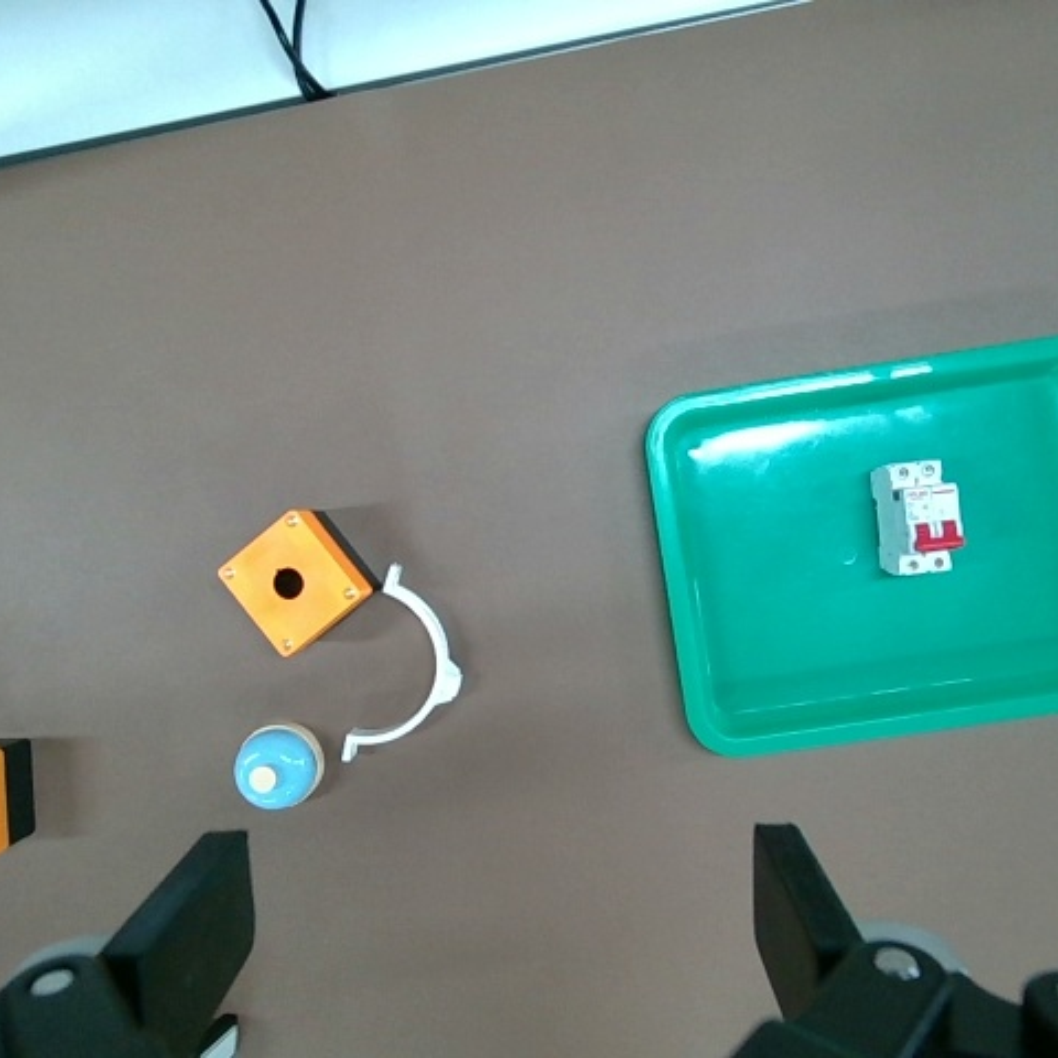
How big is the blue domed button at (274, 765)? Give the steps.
True span ≈ 6.3 cm
Opposite edges: (234, 765), (322, 765)
Span in pixels = 322 - 234 = 88 px
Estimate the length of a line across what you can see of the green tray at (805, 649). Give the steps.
True span ≈ 26.4 cm
Opposite edges: (873, 366), (927, 730)
Span in pixels = √((927 - 873)² + (730 - 366)²) = 368 px
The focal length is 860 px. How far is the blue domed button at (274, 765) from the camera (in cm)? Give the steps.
Distance = focal length × true span / span in pixels = 860 × 6.3 / 88 = 61.6 cm
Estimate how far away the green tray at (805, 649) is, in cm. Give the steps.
Distance = focal length × true span / span in pixels = 860 × 26.4 / 368 = 61.7 cm
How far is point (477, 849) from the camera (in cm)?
65.5
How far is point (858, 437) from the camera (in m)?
0.63
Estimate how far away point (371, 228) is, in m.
0.65
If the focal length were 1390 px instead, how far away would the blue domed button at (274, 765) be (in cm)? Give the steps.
Distance = focal length × true span / span in pixels = 1390 × 6.3 / 88 = 99.5 cm
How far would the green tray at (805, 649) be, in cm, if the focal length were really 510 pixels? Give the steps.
Distance = focal length × true span / span in pixels = 510 × 26.4 / 368 = 36.6 cm
